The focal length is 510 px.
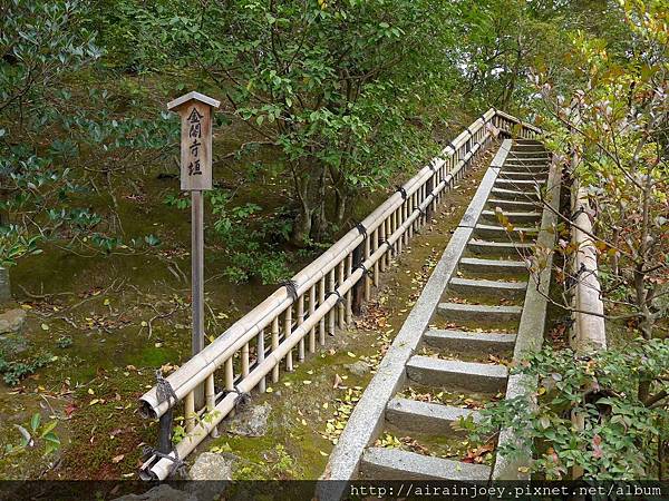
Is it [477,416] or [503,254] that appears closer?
[477,416]

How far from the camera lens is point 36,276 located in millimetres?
5328

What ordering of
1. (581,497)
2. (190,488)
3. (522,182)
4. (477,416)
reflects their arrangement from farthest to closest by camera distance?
1. (522,182)
2. (477,416)
3. (190,488)
4. (581,497)

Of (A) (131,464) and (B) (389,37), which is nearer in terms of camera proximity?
(A) (131,464)

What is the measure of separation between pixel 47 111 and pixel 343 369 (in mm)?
3311

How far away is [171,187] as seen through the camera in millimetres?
7168

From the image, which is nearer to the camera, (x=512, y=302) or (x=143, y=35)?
(x=143, y=35)

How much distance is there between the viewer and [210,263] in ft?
18.9

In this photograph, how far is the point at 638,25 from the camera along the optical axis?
11.6 feet

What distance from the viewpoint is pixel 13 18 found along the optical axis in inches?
150

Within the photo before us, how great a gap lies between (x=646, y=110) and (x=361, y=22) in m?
2.35

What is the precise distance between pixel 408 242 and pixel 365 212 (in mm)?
747

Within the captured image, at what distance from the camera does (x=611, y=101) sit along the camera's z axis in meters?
3.72

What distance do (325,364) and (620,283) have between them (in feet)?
8.26

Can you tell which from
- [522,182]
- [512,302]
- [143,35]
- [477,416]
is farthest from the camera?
[522,182]

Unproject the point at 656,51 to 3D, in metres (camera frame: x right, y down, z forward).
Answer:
(2.35, -1.46, 3.74)

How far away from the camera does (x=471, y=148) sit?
11.4m

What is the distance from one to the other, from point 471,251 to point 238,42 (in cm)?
408

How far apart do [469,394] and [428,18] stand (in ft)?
10.9

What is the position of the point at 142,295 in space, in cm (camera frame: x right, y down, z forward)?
(-197, 46, 525)

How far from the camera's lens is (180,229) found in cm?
630

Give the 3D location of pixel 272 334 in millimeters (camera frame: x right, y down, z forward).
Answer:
(-493, 670, 4074)

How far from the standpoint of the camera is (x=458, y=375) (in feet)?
14.3
